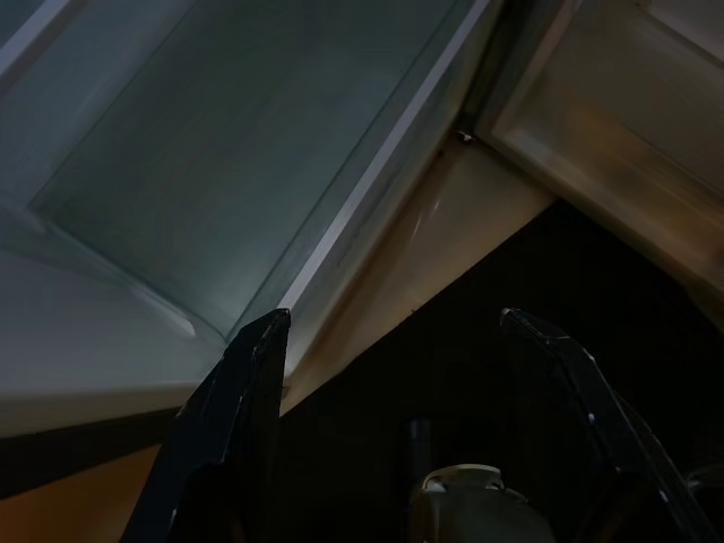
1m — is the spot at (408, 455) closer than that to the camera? yes
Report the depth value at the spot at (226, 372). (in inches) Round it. Looking through the camera, the spot at (226, 372) is about 3in away.
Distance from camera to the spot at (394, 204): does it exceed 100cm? no
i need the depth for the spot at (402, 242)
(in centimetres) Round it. The spot at (402, 242) sits 67cm from the camera.
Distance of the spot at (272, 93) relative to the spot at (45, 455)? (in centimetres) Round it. Measured point to point, the spot at (45, 455) and the spot at (272, 93) are 40cm apart.
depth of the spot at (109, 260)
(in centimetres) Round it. Seen from the camera, the spot at (109, 260) lies at a depth of 46cm.
